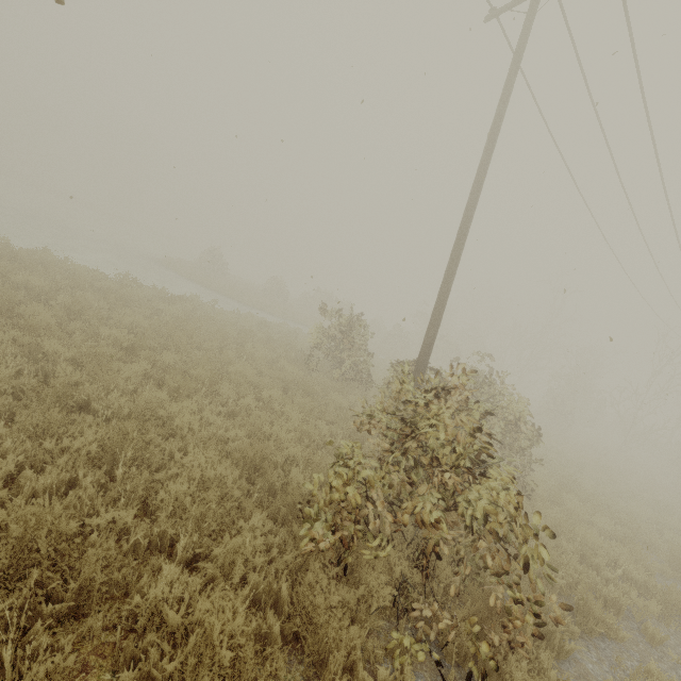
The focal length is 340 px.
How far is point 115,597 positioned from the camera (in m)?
3.13

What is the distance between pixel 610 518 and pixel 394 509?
894 centimetres

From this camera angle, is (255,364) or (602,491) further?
(602,491)

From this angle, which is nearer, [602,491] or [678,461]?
[602,491]

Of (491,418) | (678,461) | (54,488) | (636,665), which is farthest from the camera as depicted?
(678,461)

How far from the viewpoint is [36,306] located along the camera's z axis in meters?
6.98

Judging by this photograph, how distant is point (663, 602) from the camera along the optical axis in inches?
254

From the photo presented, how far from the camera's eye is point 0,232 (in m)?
15.6

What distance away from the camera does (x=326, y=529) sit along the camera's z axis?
389cm

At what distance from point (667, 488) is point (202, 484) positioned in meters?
27.0

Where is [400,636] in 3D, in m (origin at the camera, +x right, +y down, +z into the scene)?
(0.60, 2.95, 3.39)

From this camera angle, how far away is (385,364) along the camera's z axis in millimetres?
20562

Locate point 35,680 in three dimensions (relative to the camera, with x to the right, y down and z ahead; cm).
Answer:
(-194, 216, 216)

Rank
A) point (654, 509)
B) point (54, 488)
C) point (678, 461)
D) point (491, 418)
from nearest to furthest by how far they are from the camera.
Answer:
point (54, 488)
point (491, 418)
point (654, 509)
point (678, 461)

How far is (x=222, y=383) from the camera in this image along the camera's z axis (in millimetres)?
7617

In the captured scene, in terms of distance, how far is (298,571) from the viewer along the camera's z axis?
4.06 m

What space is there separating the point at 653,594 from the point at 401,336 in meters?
25.2

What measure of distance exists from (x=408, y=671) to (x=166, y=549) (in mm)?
2658

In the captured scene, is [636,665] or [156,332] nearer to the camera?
[636,665]

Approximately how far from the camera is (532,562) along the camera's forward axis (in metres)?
3.45

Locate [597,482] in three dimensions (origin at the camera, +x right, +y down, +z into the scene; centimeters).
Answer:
(1124, 621, 1489)

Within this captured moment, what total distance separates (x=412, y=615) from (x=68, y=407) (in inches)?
206
